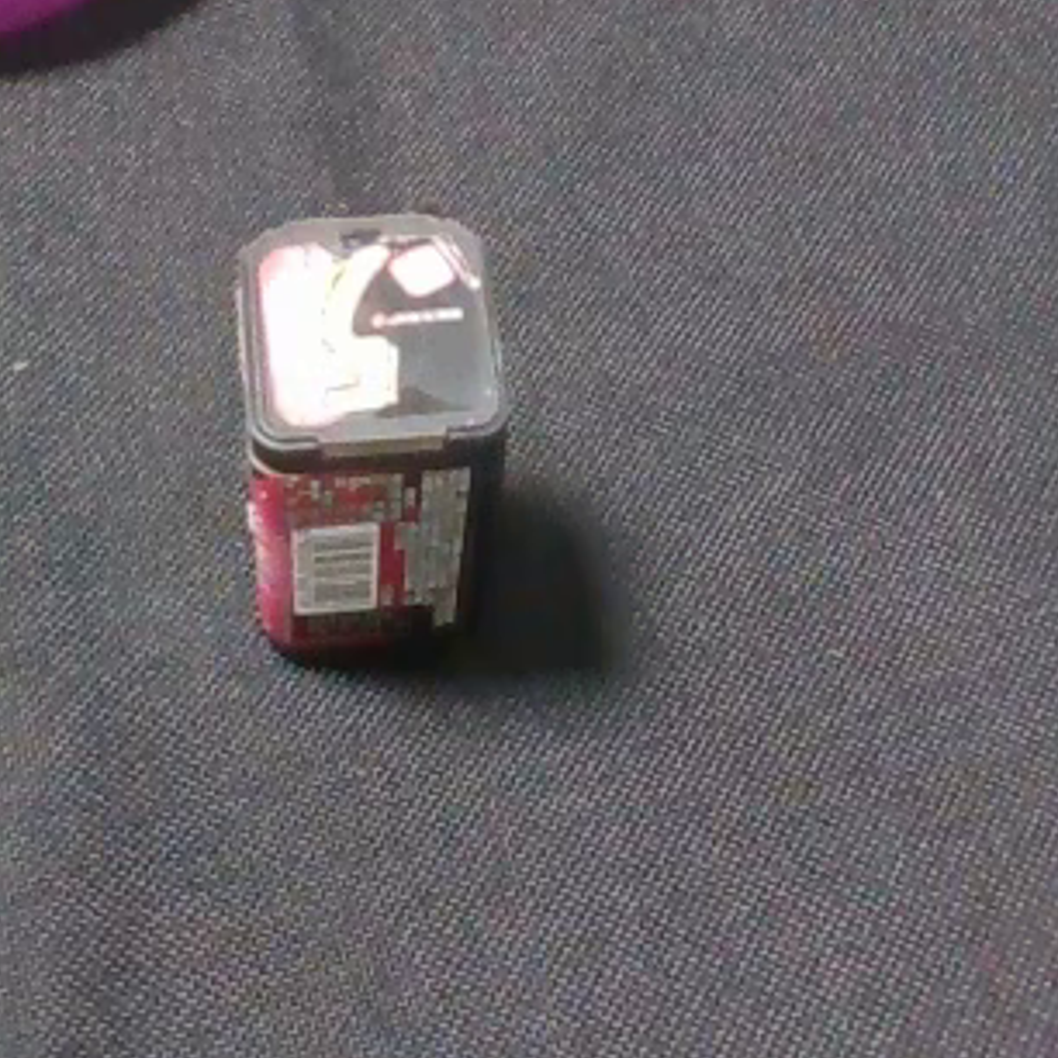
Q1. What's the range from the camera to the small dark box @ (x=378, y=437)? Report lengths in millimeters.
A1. 333 millimeters.

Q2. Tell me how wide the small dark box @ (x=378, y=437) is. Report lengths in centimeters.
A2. 4.2 centimeters.

